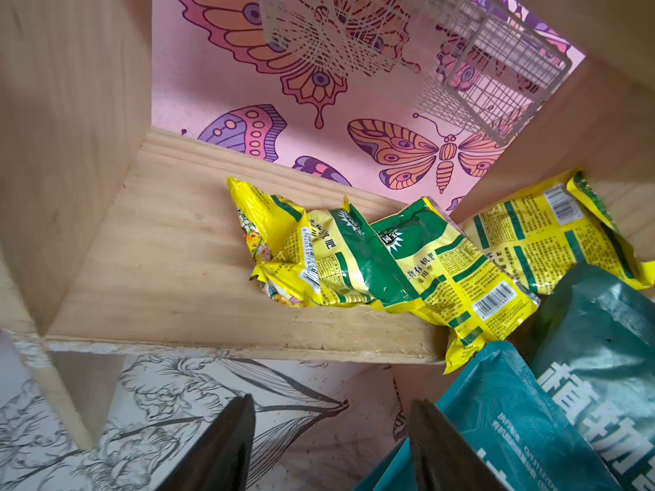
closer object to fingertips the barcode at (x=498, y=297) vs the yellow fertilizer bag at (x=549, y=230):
The barcode
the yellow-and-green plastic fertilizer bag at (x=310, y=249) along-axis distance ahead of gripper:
9 cm
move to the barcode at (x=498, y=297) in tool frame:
Right: 14 cm; down: 5 cm; forward: 14 cm
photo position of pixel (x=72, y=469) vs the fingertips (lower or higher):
Lower
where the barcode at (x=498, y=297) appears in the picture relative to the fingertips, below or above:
Above
